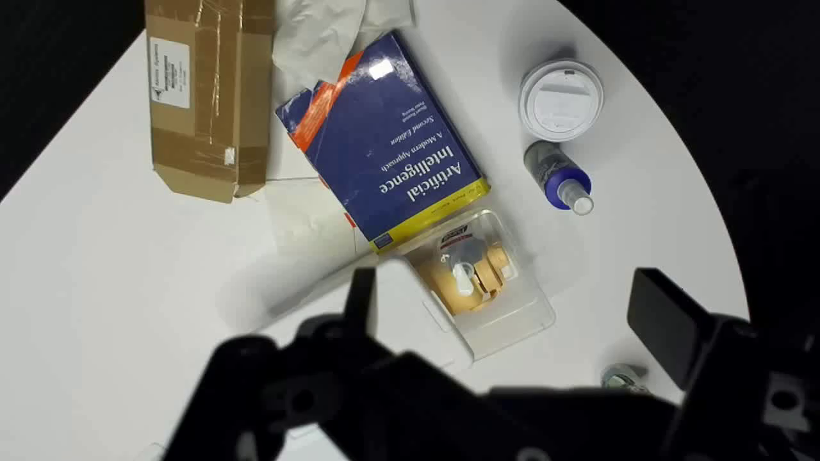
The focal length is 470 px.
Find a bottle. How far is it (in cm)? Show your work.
Position in the image: (562, 180)
Edges: (545, 193), (575, 163)
Apparent size = sqrt((575 - 545)^2 + (193 - 163)^2) = 42 px
Real size ≈ 4.7 cm
Distance = focal length * real size / apparent size = 470 * 4.7 / 42 = 52.6 cm
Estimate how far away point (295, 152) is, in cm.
66.3
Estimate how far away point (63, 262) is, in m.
0.752
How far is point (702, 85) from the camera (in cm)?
140.2
